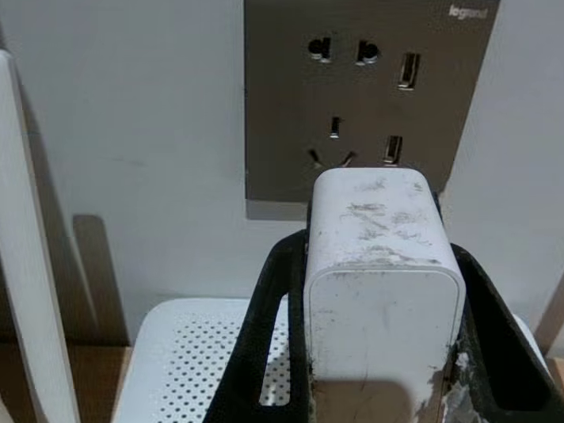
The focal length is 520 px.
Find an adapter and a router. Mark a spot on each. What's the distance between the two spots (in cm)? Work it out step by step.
Adapter: pixel (382, 315), depth ≈ 9.5 cm
Router: pixel (177, 395), depth ≈ 22.2 cm
Gap across the image ≈ 8.7 cm
Depth gap = 22.2 - 9.5 = 12.7 cm
Distance = √(gap across the image² + depth gap²) = √(8.7² + 12.7²) = 15.4 cm
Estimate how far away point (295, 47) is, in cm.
18.1
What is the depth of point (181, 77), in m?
0.195
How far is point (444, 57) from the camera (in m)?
0.185
